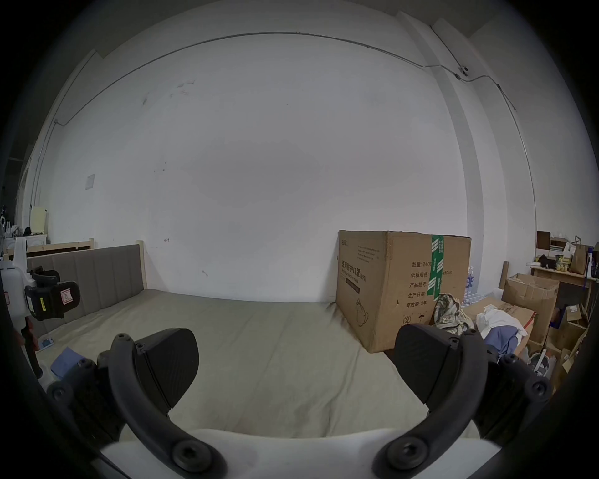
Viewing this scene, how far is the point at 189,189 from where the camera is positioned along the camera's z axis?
1100 millimetres

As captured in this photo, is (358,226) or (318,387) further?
(358,226)

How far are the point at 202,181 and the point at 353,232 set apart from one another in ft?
3.499

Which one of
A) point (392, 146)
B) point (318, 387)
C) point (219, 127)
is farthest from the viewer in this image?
point (392, 146)

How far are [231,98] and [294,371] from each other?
1793mm

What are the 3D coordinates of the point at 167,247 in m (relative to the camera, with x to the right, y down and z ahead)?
(-0.996, 0.063, 1.108)

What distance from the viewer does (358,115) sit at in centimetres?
115.0

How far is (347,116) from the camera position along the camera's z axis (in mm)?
1146

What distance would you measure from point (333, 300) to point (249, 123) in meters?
1.439

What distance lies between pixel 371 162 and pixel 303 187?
0.559 m

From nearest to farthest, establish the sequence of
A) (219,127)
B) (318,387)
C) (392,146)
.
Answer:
1. (318,387)
2. (219,127)
3. (392,146)

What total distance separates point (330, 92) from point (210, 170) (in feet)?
3.766

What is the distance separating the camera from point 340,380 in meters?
0.455

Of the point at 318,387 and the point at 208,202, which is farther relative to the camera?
the point at 208,202

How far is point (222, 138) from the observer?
1.097 meters

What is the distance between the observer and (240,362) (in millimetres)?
529

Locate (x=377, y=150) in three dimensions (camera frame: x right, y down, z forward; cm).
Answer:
(60.1, -68.9, 117.5)

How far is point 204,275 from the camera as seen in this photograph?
1.138 m

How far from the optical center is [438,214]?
1.247 metres

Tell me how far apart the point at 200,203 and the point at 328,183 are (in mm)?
906

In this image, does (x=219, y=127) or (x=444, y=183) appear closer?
(x=219, y=127)

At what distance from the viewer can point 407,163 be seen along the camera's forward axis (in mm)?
1197

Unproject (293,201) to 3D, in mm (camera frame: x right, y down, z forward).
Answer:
(-38, -251, 1159)
